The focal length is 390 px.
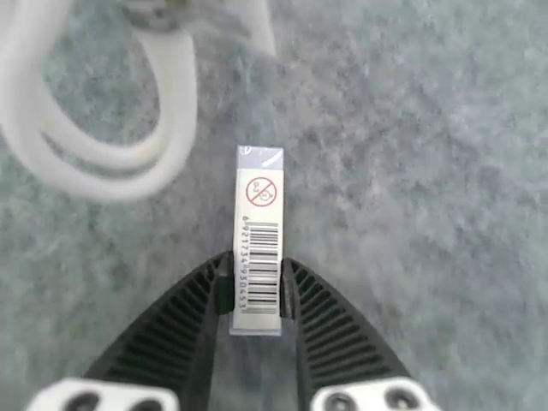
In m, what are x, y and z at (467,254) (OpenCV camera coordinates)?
(0.076, 0.020, 0.161)

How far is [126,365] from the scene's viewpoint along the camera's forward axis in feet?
0.268

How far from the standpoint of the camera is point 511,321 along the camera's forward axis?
0.156 m

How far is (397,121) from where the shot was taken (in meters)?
0.174

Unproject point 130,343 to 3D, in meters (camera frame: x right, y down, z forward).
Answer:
(-0.034, 0.031, 0.088)

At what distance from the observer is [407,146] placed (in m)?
0.171

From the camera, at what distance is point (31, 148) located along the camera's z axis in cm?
14.3

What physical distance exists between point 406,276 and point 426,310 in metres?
0.015

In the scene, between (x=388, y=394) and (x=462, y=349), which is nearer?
(x=388, y=394)

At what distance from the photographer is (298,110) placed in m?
0.168

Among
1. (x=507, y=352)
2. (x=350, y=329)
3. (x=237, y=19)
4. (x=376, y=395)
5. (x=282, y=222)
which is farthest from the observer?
(x=237, y=19)

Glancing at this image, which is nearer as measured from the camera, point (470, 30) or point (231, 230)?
point (231, 230)

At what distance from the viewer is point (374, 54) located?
0.184 metres

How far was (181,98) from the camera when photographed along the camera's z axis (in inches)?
6.28

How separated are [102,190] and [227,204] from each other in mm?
46

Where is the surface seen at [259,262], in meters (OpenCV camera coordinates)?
(-0.008, 0.019, 0.127)

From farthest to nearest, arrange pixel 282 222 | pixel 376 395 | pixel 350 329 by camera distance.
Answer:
1. pixel 282 222
2. pixel 350 329
3. pixel 376 395

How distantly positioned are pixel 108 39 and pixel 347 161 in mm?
112

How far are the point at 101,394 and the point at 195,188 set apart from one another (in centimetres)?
8.8

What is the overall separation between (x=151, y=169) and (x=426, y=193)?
11.4cm

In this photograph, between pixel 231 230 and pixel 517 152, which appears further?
pixel 517 152

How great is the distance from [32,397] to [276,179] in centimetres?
10.6

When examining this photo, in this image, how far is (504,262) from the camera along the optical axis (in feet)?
0.533
